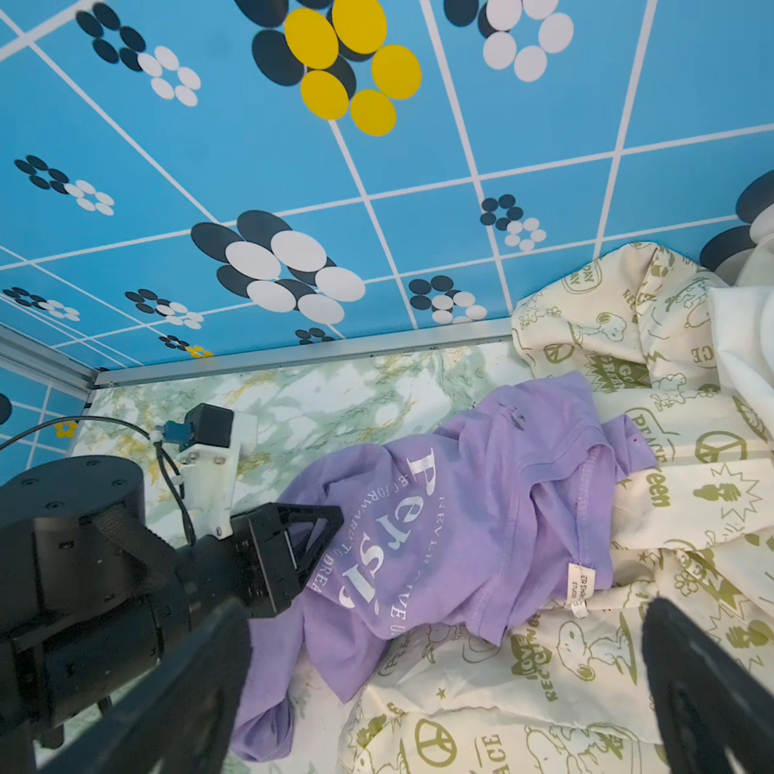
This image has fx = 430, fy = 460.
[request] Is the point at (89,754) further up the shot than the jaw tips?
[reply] no
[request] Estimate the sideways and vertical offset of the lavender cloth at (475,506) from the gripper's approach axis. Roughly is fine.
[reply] right by 3cm, then down by 14cm
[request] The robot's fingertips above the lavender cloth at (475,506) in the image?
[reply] no
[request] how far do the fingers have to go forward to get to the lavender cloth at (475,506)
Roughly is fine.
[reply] 19cm
